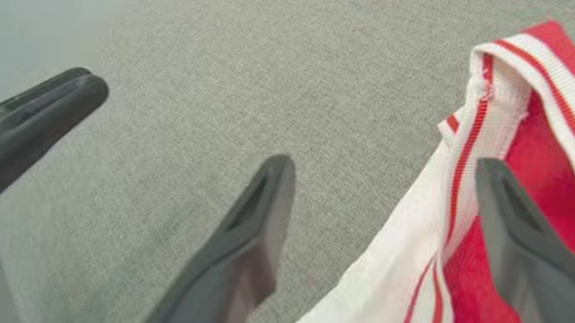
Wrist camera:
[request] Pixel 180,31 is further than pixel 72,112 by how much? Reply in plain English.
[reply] by 8 inches
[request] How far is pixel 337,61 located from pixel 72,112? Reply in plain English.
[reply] Around 6 inches.
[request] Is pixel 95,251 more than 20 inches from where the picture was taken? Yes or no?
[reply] no
